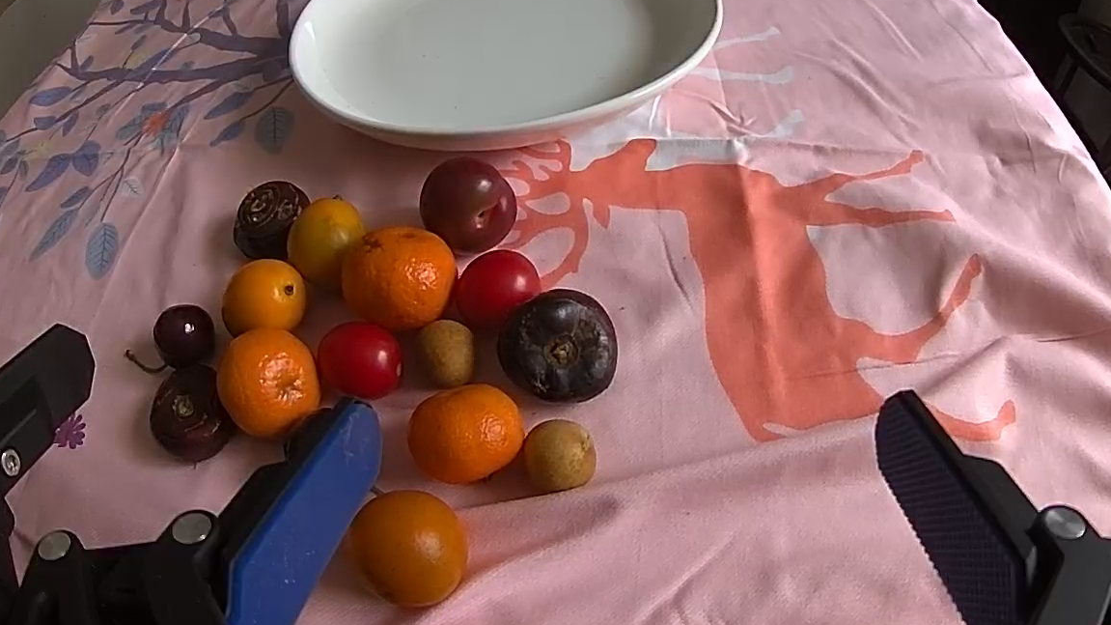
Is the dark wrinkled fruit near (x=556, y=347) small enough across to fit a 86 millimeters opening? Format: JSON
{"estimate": true}

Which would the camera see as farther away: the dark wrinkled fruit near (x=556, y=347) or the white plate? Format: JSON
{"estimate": "white plate"}

